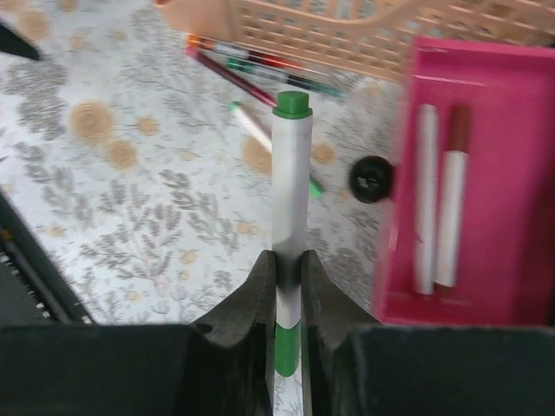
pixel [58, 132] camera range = 37.0 cm.
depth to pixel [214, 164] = 37.1 cm.
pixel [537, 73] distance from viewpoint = 22.3 cm.
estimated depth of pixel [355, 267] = 37.5 cm.
